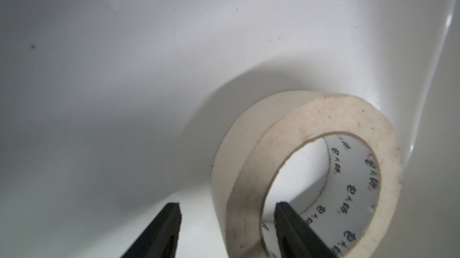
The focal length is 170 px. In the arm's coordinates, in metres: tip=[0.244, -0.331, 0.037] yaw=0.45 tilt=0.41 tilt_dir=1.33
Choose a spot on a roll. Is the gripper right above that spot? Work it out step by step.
Roll: at (295, 118)
Where the gripper would land: (227, 213)
Offset right in the image ≈ 0.026 m
Offset up in the image ≈ 0.052 m
Image right, in the arm's axes = (cos(yaw), sin(yaw)) = (cos(0.45), sin(0.45)) = (0.900, 0.435)
Image up, in the arm's axes = (-sin(yaw), cos(yaw)) = (-0.435, 0.900)
Move = offset right * image right + offset up * image up = 0.026 * (0.900, 0.435) + 0.052 * (-0.435, 0.900) = (0.001, 0.058) m
Goal = tip + move = (0.244, -0.331) + (0.001, 0.058) = (0.245, -0.273) m
Length of the move = sqrt(0.001^2 + 0.058^2) = 0.058 m
Lined up (within 0.02 m)? 0.058 >= 0.02, so no
